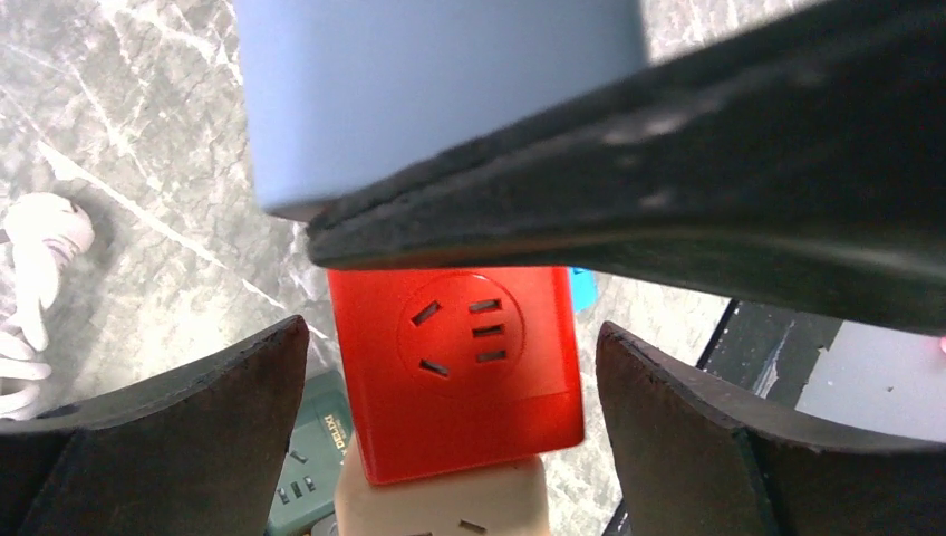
**Question:** Could you estimate how far the red socket is from the gripper's fingertips in each direction? Please give signed x, y, z in centimetres, where the axes are x right, y up, z backward.
**Answer:** (0.3, -0.9, 3.3)

